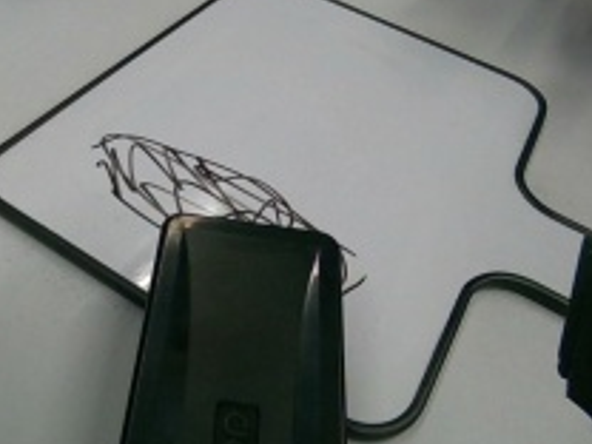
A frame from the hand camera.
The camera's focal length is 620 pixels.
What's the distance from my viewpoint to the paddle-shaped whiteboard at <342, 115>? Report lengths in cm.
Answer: 26.4 cm.
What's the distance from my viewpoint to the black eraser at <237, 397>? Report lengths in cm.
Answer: 14.0 cm.
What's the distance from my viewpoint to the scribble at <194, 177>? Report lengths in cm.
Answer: 22.1 cm.
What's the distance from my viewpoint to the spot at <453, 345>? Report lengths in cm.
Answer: 20.2 cm.
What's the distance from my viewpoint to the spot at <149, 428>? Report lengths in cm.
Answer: 13.0 cm.
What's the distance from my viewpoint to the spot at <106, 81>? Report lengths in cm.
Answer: 24.7 cm.
